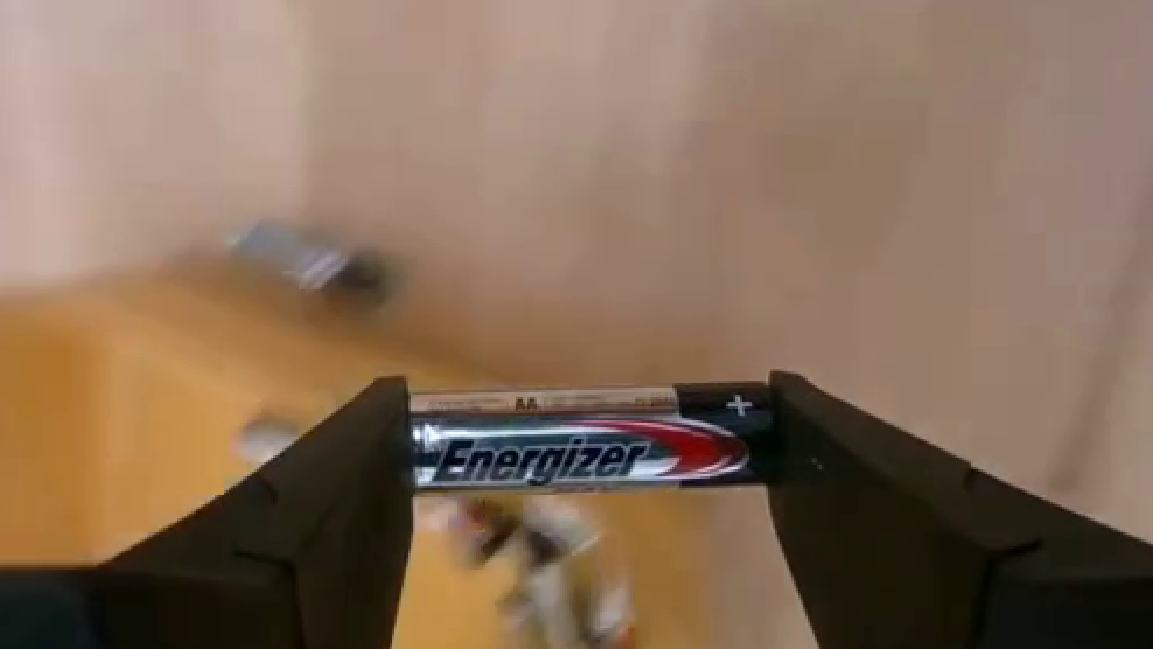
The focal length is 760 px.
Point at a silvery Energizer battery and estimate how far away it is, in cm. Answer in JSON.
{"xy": [547, 440], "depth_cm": 9.0}
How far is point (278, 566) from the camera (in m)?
0.058
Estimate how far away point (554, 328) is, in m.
0.193
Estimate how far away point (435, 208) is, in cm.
19.2
